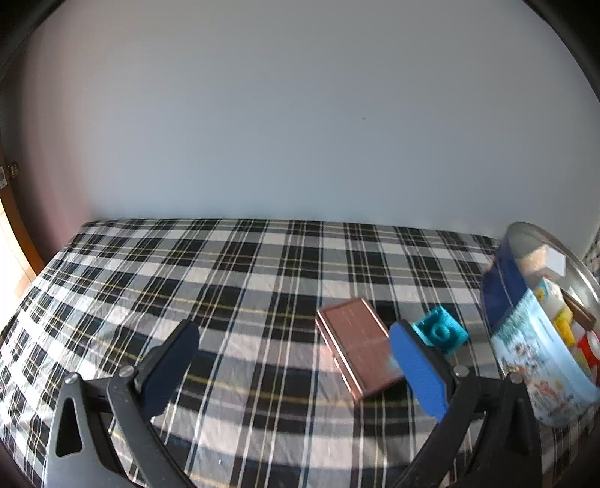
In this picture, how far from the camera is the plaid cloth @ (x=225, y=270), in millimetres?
Looks like 225mm.

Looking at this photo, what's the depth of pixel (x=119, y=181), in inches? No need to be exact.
Roughly 11in from the viewpoint.

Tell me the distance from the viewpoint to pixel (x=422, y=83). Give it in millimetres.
Roughly 179mm from the viewpoint.

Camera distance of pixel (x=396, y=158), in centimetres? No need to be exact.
Looks like 25cm.

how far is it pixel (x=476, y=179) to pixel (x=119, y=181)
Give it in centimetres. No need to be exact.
Looks like 55cm.

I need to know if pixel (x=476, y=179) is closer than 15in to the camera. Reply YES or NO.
YES.

